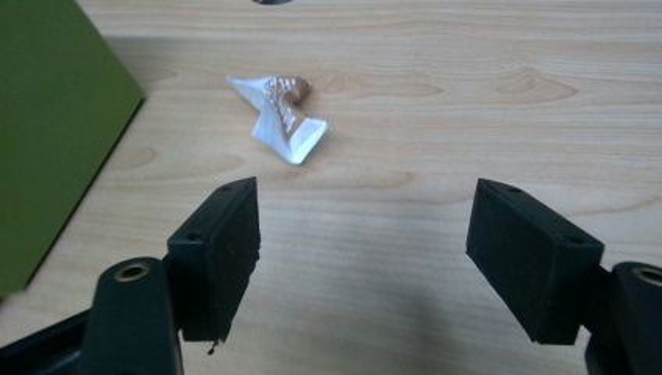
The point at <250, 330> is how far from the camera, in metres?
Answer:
The depth is 0.128 metres.
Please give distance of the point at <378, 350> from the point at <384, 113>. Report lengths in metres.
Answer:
Roughly 0.115 metres in a straight line.
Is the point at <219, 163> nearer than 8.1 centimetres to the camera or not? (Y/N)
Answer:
N
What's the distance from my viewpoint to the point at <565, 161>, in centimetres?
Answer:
15.2 centimetres, roughly.
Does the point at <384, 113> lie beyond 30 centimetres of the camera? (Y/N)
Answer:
N
